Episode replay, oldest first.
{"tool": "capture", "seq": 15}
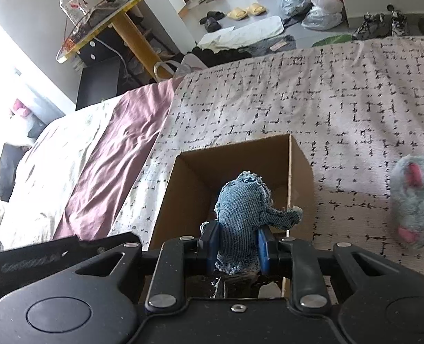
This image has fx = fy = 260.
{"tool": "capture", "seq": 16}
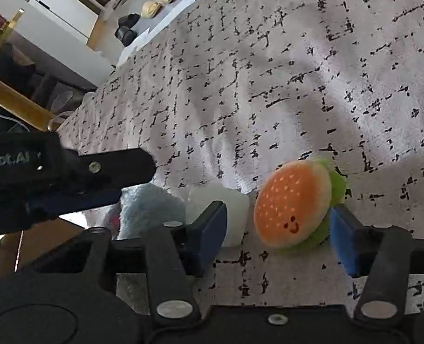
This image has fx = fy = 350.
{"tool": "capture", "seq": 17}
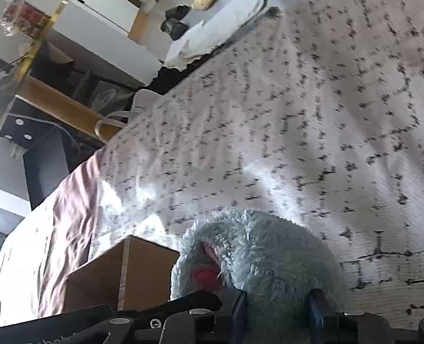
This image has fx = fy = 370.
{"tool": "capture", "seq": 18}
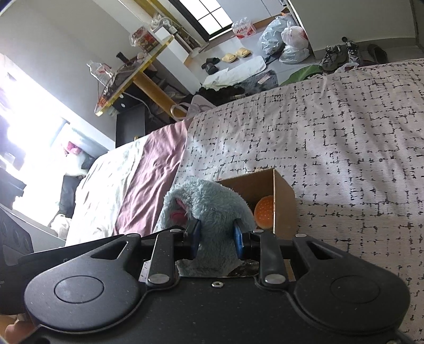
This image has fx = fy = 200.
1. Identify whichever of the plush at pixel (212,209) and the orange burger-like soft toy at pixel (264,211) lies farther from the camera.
The orange burger-like soft toy
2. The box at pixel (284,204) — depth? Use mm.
251 mm
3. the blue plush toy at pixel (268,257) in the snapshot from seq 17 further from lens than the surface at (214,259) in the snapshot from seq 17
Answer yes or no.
No
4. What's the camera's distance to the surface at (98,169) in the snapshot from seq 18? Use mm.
1099 mm
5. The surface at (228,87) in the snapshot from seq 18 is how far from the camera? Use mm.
1437 mm
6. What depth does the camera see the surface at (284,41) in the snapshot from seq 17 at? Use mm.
415 mm
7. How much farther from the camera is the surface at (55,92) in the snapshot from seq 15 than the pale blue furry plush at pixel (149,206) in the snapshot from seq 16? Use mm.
1160 mm
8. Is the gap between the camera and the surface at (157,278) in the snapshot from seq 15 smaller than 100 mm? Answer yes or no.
Yes
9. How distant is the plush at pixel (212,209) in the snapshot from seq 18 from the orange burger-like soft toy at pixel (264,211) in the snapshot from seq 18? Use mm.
187 mm
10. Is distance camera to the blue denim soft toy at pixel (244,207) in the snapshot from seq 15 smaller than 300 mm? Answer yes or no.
Yes
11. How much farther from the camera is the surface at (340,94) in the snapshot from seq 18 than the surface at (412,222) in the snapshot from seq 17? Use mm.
134 mm
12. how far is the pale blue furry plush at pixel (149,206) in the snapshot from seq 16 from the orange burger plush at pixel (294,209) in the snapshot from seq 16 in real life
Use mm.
106 mm
